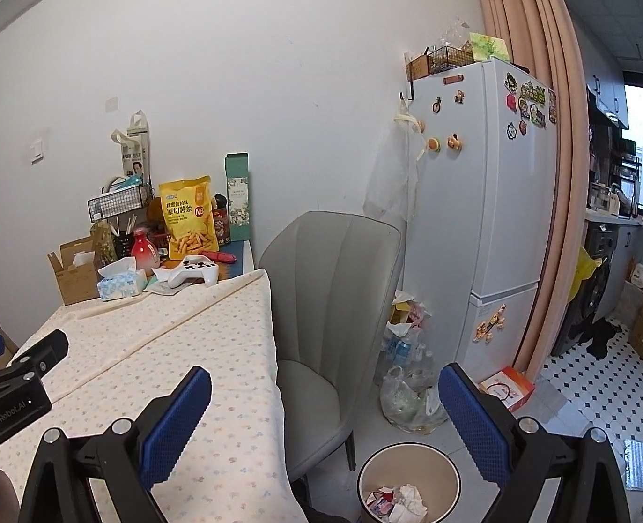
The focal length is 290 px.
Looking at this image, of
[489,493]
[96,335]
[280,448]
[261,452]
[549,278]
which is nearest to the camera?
[261,452]

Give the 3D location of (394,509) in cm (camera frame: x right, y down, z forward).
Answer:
(20.2, 67.7, 55.6)

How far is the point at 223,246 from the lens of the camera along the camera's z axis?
42.25 inches

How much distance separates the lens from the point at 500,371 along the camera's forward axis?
45.62 inches

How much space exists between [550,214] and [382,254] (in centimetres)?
91.6

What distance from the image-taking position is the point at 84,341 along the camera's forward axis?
0.469 meters

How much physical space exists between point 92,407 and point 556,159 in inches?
62.92

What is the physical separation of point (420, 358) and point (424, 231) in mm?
567

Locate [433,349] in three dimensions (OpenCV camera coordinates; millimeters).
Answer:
(527, 406, 1230)

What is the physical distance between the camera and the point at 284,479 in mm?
269

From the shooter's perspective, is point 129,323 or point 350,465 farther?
point 350,465

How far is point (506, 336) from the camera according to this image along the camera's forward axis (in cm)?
107.7

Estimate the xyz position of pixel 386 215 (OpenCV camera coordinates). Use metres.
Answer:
(0.305, -0.219, 1.323)

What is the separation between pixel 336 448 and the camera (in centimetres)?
60.7

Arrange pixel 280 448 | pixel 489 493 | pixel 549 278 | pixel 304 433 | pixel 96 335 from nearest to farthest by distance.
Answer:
pixel 280 448
pixel 96 335
pixel 304 433
pixel 489 493
pixel 549 278

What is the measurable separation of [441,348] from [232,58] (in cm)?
156.0

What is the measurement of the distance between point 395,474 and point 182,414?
2.602ft

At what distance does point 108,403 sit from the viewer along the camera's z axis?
1.076 ft

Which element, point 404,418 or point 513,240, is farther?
point 404,418

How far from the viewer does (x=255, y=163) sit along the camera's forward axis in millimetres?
1130

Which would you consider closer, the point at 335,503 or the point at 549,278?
the point at 335,503

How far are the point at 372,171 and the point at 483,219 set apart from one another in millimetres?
566

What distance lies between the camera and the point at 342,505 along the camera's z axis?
0.729m
